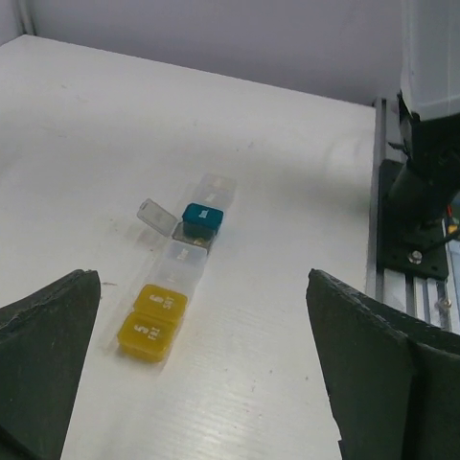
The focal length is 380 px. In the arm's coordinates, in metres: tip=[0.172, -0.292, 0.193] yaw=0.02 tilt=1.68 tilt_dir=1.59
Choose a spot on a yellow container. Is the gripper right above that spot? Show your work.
Yellow container: at (152, 323)
Going straight down, the gripper lands at: (187, 431)
Error right in the picture ≈ -0.032 m
Error up in the picture ≈ 0.073 m
Picture right, in the arm's axes = (cos(yaw), sin(yaw)) = (cos(0.02), sin(0.02)) = (1.000, 0.020)
Picture up, in the arm's axes = (-sin(yaw), cos(yaw)) = (-0.020, 1.000)
Move = error right × picture right + error up × picture up = -0.032 × (1.000, 0.020) + 0.073 × (-0.020, 1.000) = (-0.033, 0.072) m
Goal = tip + move = (0.172, -0.292) + (-0.033, 0.072) = (0.139, -0.220) m
Distance to move = √((-0.033)² + 0.072²) = 0.079 m
Lined up (within 0.02 m)? 0.079 ≥ 0.02, so no
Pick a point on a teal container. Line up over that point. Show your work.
Teal container: at (202, 218)
Going straight down, the gripper lands at: (187, 431)
Error right in the picture ≈ 0.008 m
Error up in the picture ≈ 0.196 m
Picture right, in the arm's axes = (cos(yaw), sin(yaw)) = (cos(0.02), sin(0.02)) = (1.000, 0.020)
Picture up, in the arm's axes = (-sin(yaw), cos(yaw)) = (-0.020, 1.000)
Move = error right × picture right + error up × picture up = 0.008 × (1.000, 0.020) + 0.196 × (-0.020, 1.000) = (0.004, 0.196) m
Goal = tip + move = (0.172, -0.292) + (0.004, 0.196) = (0.176, -0.096) m
Distance to move = √(0.004² + 0.196²) = 0.196 m
Already lined up (within 0.02 m)? 0.196 ≥ 0.02, so no
